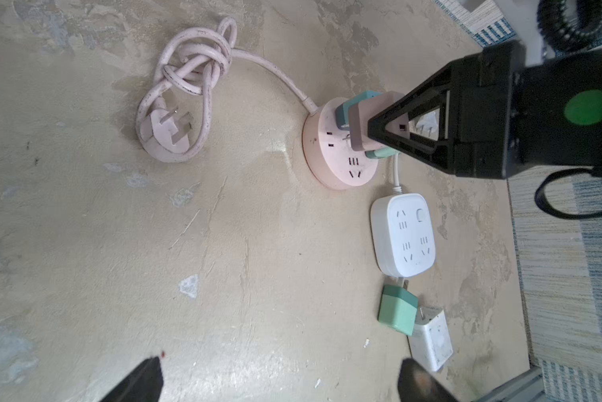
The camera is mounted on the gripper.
Input: If you scatter-plot the objects' pixel coordinates on matplotlib's default y-up axes without inverting them, which of the loose green adapter located at [397, 311] or the white square power strip located at [403, 236] is plotted lower?
Output: the white square power strip
Input: If you removed whichever of the three-pin pink wall plug or the white adapter located at [432, 340] is further right in the image, which would remain?
Output: the three-pin pink wall plug
Input: Which side of the frame should the arm head for if it wants to avoid the three-pin pink wall plug: left or right?
Output: right
Input: Suppose a gust pushed the white adapter located at [432, 340] rightward in the camera's view. Would that bring it nearer to the round pink power strip located at [330, 158] side to side?
Output: no
Input: What sign is the loose green adapter located at [397, 311]'s horizontal offset from centre if rightward counts as positive, positive or negative?
Output: positive
Input: Which of the image's two halves, right or left, should you print if you want the white square power strip located at [403, 236] in the print?
Output: right
